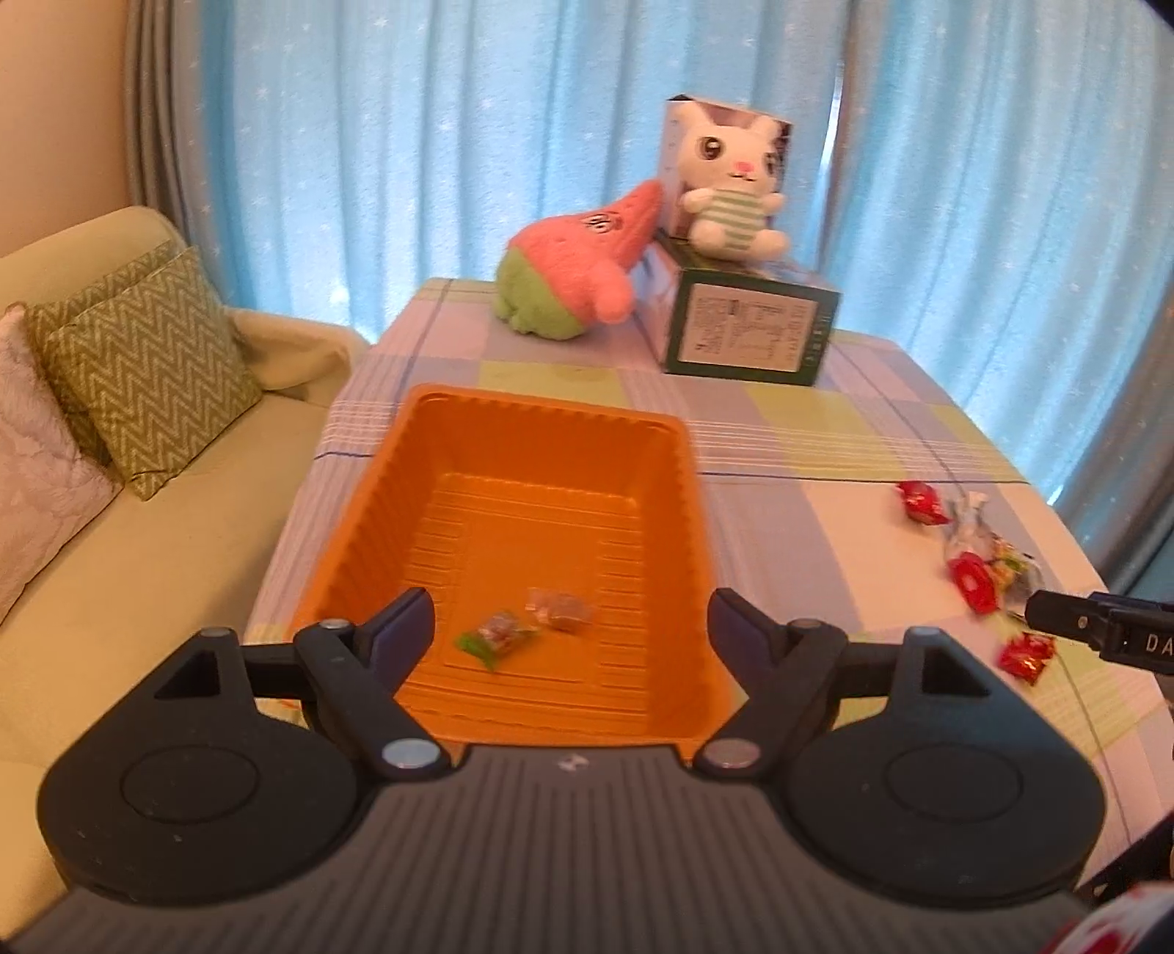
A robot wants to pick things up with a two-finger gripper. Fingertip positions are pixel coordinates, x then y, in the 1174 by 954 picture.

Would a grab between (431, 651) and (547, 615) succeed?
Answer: No

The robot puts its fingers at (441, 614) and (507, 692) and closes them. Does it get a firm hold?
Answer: No

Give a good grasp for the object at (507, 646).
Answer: [[464, 601], [533, 674]]

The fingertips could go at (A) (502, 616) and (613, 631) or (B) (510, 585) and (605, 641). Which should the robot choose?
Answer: B

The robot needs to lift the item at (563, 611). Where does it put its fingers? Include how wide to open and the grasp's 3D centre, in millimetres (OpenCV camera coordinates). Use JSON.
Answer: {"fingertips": [[556, 658], [558, 575]], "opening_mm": 66, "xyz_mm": [-10, 95, 337]}

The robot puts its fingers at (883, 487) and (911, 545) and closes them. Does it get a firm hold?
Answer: No

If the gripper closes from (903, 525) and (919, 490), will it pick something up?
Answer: Yes

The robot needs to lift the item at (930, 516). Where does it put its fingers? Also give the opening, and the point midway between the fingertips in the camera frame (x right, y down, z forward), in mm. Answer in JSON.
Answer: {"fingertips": [[897, 480], [930, 535]], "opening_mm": 79, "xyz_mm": [330, 41, 458]}

